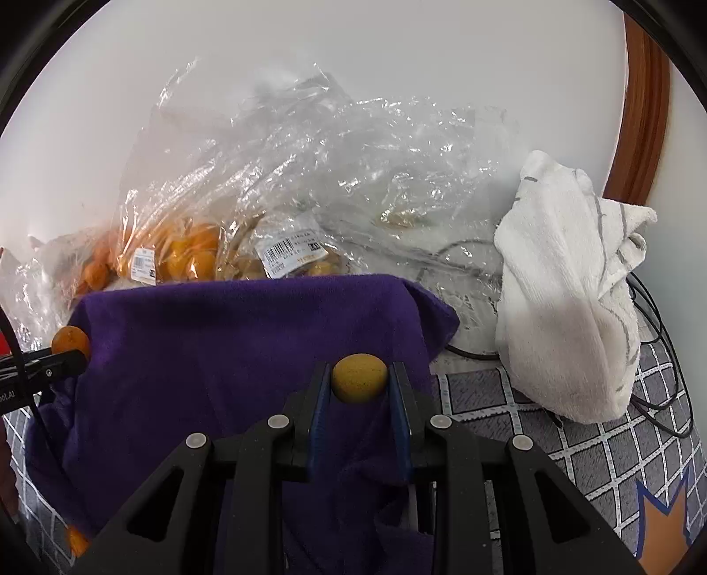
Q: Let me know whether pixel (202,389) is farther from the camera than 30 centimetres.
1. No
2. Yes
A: 1. No
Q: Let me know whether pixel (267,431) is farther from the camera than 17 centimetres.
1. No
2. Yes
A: 1. No
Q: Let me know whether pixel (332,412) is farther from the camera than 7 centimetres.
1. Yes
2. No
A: 1. Yes
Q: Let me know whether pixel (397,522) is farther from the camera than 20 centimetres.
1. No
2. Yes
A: 1. No
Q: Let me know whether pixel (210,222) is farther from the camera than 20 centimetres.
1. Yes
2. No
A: 1. Yes
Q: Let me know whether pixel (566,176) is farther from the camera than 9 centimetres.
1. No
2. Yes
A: 2. Yes
